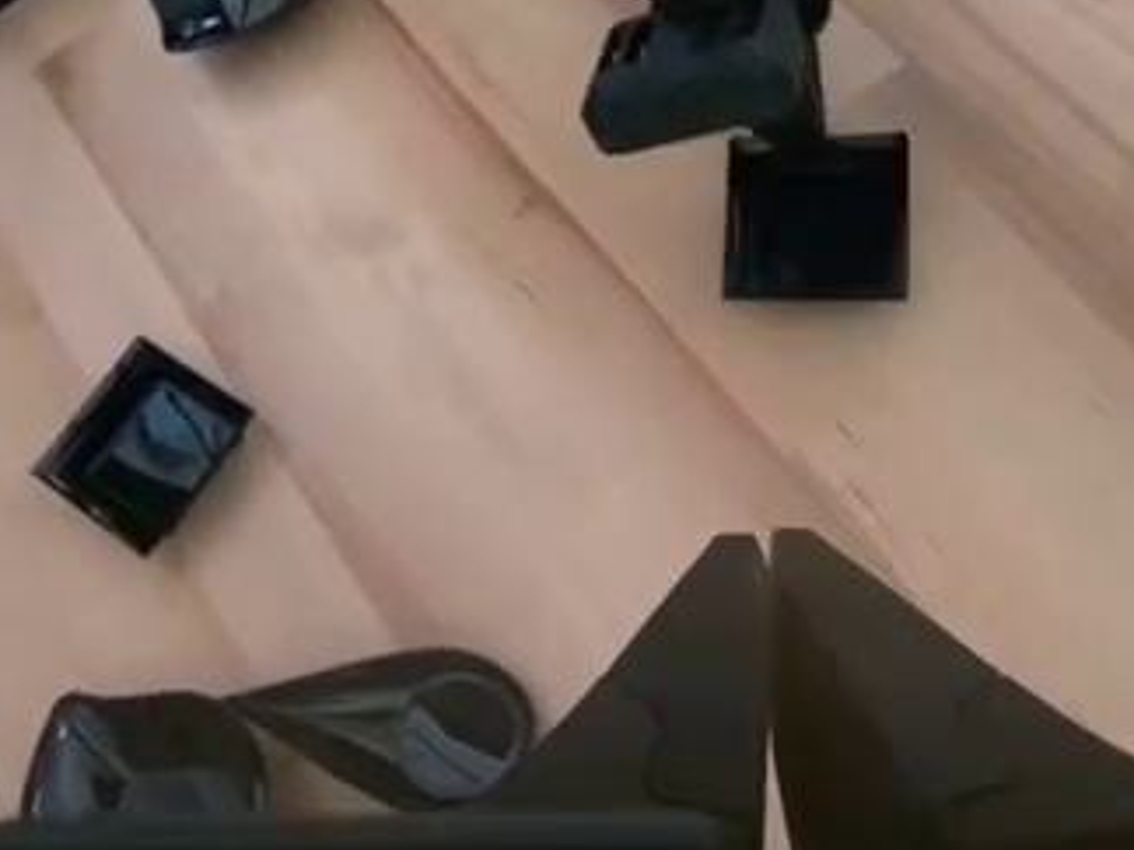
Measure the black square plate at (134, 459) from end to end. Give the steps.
Actual span ≈ 6.0 cm
Endpoints: (92, 515), (197, 375)
Span in pixels = sqrt((197 - 92)^2 + (515 - 375)^2) = 175 px
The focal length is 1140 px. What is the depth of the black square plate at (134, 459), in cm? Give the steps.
Distance from the camera = focal length * actual span / span in pixels = 1140 * 6.0 / 175 = 39.1 cm
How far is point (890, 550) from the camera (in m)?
0.36
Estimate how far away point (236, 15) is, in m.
0.47
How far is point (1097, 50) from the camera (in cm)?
41.6
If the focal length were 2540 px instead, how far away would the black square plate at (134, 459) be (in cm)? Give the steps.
Distance from the camera = focal length * actual span / span in pixels = 2540 * 6.0 / 175 = 87.1 cm
